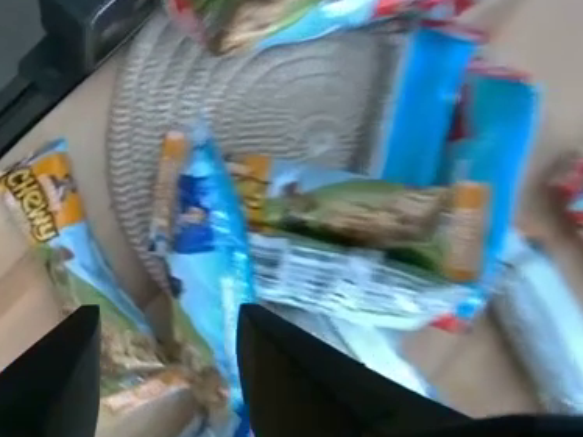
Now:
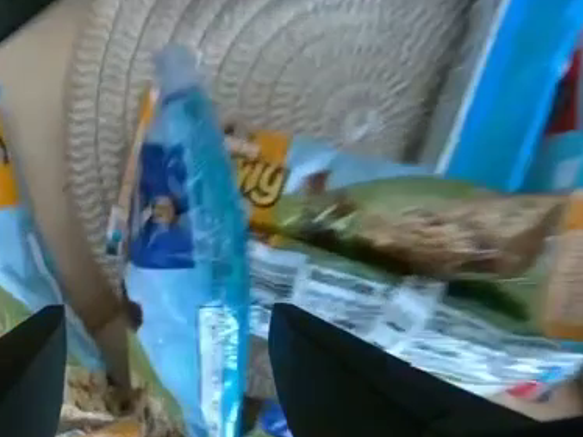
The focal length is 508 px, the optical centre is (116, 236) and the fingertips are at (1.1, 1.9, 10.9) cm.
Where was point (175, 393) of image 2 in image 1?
[208, 339]
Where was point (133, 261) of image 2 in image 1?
[175, 250]
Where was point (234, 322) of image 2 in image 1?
[244, 285]
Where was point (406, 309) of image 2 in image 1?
[356, 270]
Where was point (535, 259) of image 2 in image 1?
[437, 229]
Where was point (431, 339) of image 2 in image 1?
[373, 288]
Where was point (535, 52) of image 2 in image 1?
[433, 87]
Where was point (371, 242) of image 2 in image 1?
[331, 227]
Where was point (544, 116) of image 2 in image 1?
[444, 130]
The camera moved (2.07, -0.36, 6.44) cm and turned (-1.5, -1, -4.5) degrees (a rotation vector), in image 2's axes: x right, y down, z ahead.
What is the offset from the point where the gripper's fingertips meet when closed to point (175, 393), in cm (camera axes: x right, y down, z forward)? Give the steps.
Same point in image 1: (208, 339)
Lens distortion: small
Without the rotation = (208, 339) rotated by (1.5, 1, 4.5) degrees = (209, 333)
Parallax in y = 333 - 393 = -60 px
Pixels from centre = 333 - 236 = 97 px
Depth = (focal length * move down - pixels from centre * move ahead) / parallax = (508 * (-0.36) - 97 * 6.44) / (-60) = (-182.88 - 624.68) / (-60) = -807.56 / (-60) = 13.5 cm
Right of the camera = (x - centre x) * depth / focal length = (175 - 116) * 13.5 / 508 = 1.6 cm
Down from the camera = (y - centre y) * depth / focal length = (393 - 236) * 13.5 / 508 = 4.2 cm
From the fingertips = (right, down, depth) - fingertips = (1.6, 4.2, 13.5) - (1.1, 1.9, 10.9) = (0.5, 2.3, 2.6) cm
Between the fingers? no
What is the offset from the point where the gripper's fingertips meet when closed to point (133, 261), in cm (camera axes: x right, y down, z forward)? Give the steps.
Same point in image 1: (175, 250)
Lens distortion: small
Without the rotation = (175, 250) rotated by (1.5, 1, 4.5) degrees = (183, 242)
Parallax in x = 183 - 133 = 50 px
Pixels from centre = 183 - 116 = 67 px
Depth = (focal length * move right - pixels from centre * move ahead) / parallax = (508 * 2.07 - 67 * 6.44) / 50 = (1051.56 - 431.48) / 50 = 620.08 / 50 = 12.4 cm
Right of the camera = (x - centre x) * depth / focal length = (133 - 116) * 12.4 / 508 = 0.4 cm
Down from the camera = (y - centre y) * depth / focal length = (261 - 236) * 12.4 / 508 = 0.6 cm
From the fingertips = (right, down, depth) - fingertips = (0.4, 0.6, 12.4) - (1.1, 1.9, 10.9) = (-0.7, -1.3, 1.5) cm
Between the fingers? no
